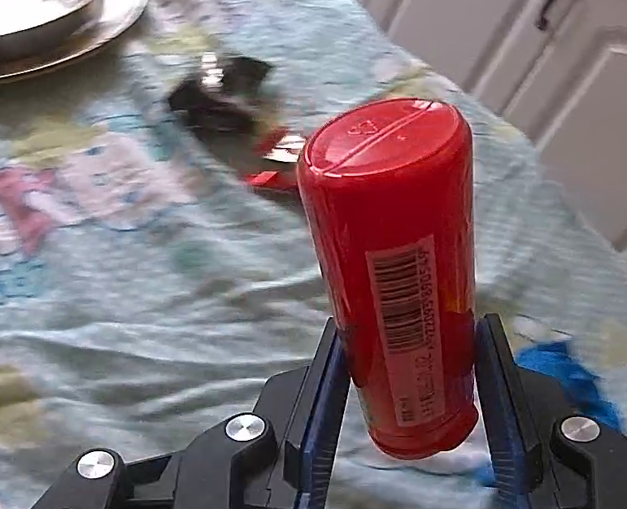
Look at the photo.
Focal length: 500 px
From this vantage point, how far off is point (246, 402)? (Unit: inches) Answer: approx. 6.8 inches
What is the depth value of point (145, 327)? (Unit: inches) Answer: approx. 7.0 inches
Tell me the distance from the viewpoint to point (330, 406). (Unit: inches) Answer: approx. 3.6 inches
